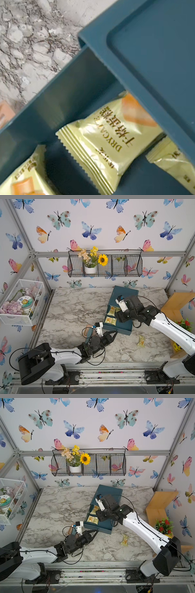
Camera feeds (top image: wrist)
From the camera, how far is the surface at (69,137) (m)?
It's roughly 0.162 meters from the lens.
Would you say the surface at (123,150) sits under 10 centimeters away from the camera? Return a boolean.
False
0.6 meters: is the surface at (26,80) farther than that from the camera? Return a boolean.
False
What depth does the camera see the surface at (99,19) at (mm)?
Its depth is about 120 millimeters.
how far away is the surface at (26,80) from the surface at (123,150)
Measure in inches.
Close to 10.4 inches.
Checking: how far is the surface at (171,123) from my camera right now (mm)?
It's roughly 97 millimeters from the lens.
